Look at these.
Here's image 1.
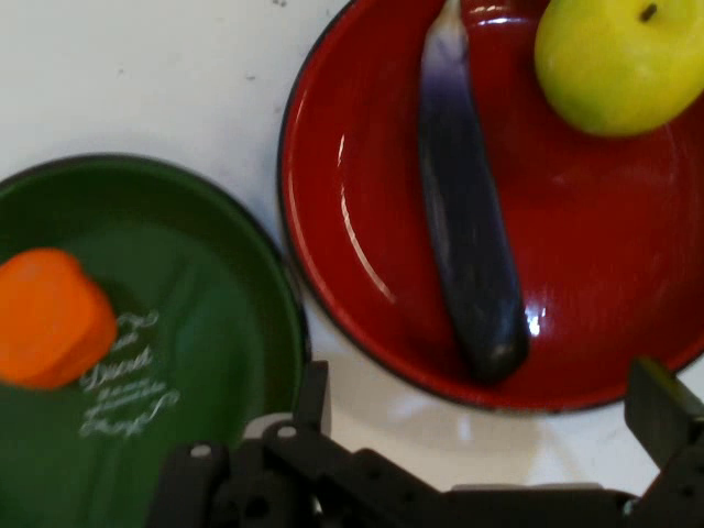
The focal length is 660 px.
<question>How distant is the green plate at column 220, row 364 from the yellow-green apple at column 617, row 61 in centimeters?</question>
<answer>around 24.2 centimeters</answer>
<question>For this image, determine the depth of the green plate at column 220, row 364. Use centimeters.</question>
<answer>around 35.4 centimeters</answer>
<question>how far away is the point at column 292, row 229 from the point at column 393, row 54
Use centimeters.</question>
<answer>around 11.7 centimeters</answer>
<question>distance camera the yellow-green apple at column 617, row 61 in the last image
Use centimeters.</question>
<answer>around 29.5 centimeters</answer>
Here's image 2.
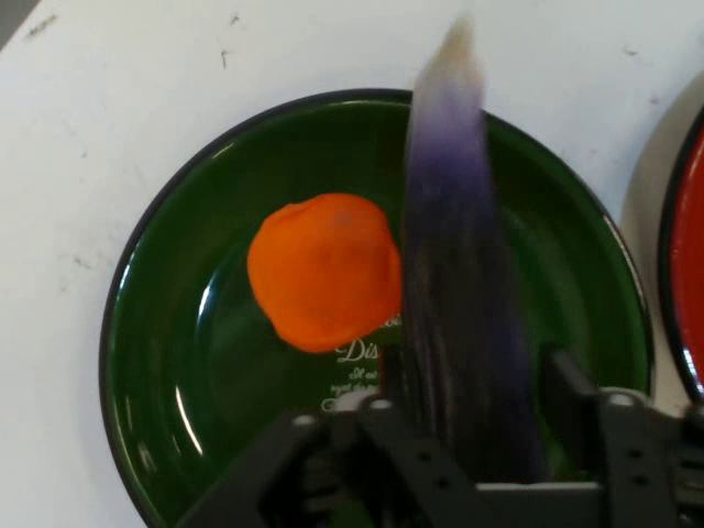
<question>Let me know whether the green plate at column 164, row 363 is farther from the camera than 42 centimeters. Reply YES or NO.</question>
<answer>NO</answer>
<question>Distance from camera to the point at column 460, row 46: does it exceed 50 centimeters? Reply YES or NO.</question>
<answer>NO</answer>
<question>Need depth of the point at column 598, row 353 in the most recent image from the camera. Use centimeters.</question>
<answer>around 27.3 centimeters</answer>
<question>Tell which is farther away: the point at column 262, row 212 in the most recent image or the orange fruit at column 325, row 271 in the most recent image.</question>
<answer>the point at column 262, row 212 in the most recent image</answer>
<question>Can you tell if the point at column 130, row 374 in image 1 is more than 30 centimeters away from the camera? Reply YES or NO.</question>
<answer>YES</answer>
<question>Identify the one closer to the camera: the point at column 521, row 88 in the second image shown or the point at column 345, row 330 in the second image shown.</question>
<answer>the point at column 345, row 330 in the second image shown</answer>
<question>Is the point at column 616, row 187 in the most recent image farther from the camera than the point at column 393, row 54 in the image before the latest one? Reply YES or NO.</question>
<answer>NO</answer>
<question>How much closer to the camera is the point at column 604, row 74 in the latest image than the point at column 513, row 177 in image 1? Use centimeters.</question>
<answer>5.4 centimeters</answer>
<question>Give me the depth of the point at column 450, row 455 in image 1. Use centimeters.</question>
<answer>around 33.7 centimeters</answer>
